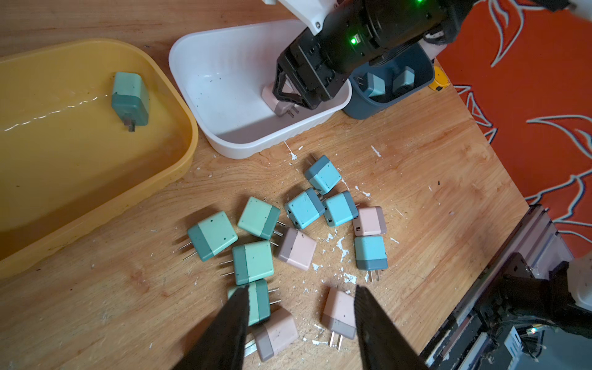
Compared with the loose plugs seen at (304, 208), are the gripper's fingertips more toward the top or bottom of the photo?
Bottom.

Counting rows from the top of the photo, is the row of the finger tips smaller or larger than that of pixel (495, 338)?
Smaller.

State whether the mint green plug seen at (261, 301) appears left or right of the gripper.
Left.

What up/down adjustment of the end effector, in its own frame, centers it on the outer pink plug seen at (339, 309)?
Down 6.9 inches.

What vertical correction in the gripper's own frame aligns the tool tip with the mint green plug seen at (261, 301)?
Down 5.5 inches.

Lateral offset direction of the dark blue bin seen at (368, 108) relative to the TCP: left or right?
Right.

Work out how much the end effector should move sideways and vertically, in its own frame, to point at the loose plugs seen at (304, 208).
Right 0.3 inches and down 3.1 inches.

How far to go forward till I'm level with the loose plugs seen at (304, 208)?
7.2 inches.

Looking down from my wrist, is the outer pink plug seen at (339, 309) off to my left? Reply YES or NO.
NO.

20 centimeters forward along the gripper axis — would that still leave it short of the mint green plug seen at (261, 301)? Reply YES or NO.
NO.

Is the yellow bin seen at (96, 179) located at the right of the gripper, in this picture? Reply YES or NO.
NO.

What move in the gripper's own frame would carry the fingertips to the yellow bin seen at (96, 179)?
Left 9.3 inches, down 0.8 inches and forward 6.0 inches.

